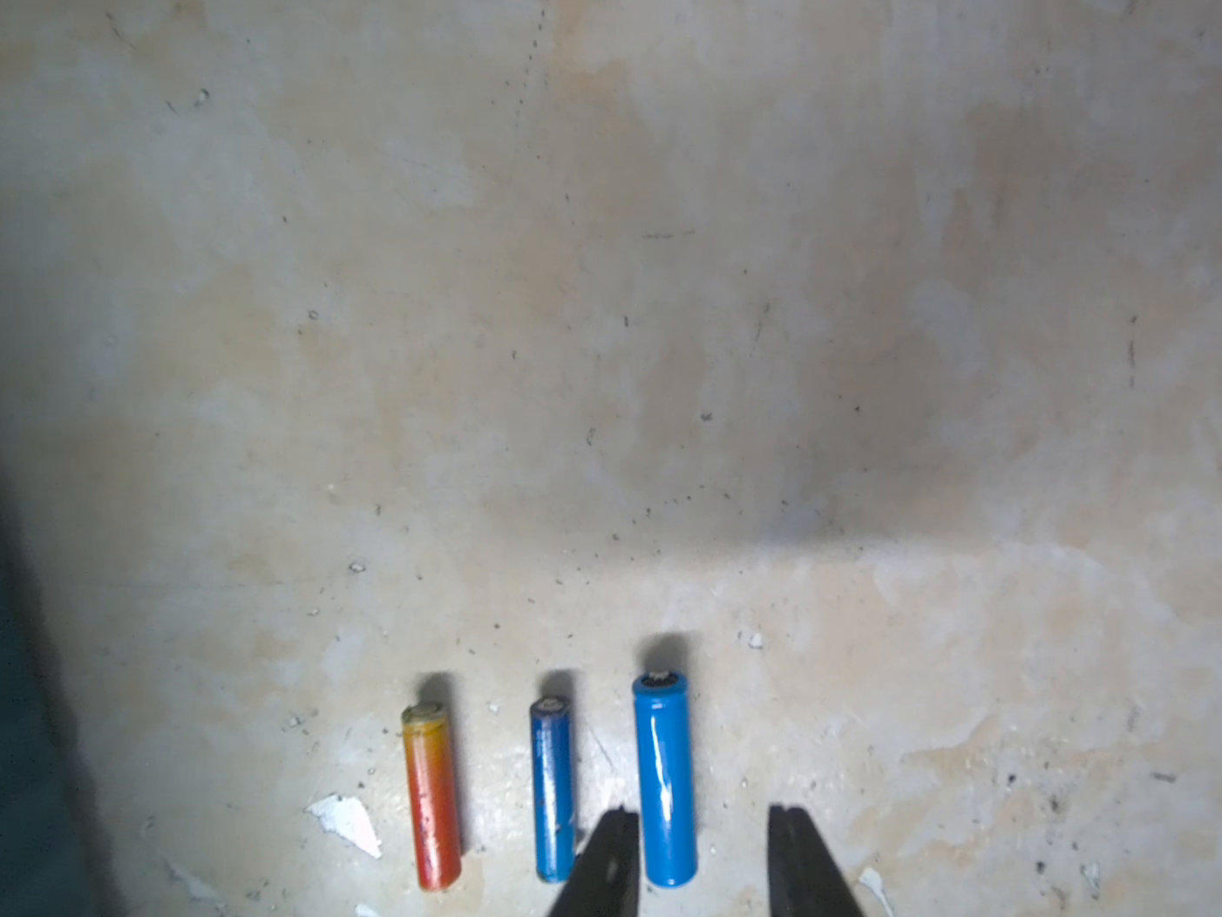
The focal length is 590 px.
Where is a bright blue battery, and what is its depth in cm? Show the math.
Pixel: (658, 689)
Endpoints: (659, 672), (671, 887)
Size in the image = √((671 - 659)² + (887 - 672)²) = 215 px
Real size ≈ 5.0 cm
Distance from the camera = focal length · real size / size in the image = 590 · 5.0 / 215 = 13.7 cm
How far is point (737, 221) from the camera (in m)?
0.14
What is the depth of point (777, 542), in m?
0.15
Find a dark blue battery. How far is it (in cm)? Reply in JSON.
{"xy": [548, 714], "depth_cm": 14.3}
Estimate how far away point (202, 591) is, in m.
0.14
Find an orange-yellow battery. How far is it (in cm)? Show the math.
Pixel: (426, 729)
Endpoints: (423, 703), (444, 889)
Size in the image = √((444 - 423)² + (889 - 703)²) = 187 px
Real size ≈ 4.4 cm
Distance from the camera = focal length · real size / size in the image = 590 · 4.4 / 187 = 13.9 cm
